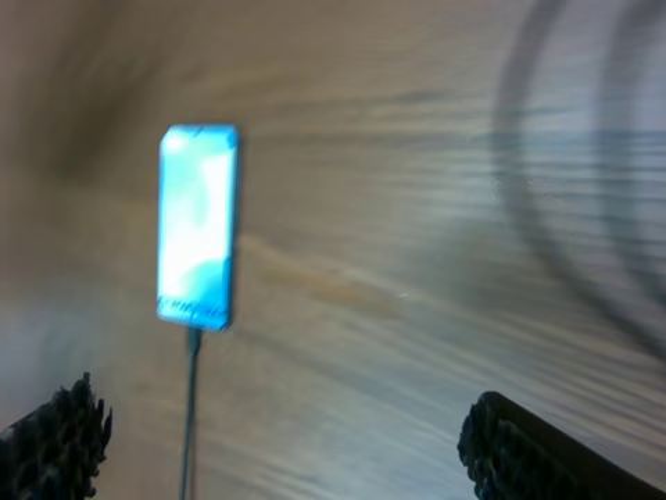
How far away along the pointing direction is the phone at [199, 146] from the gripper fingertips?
about 282 millimetres
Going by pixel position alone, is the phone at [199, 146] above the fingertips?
yes
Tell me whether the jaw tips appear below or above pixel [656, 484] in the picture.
above
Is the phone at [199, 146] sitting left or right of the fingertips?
left
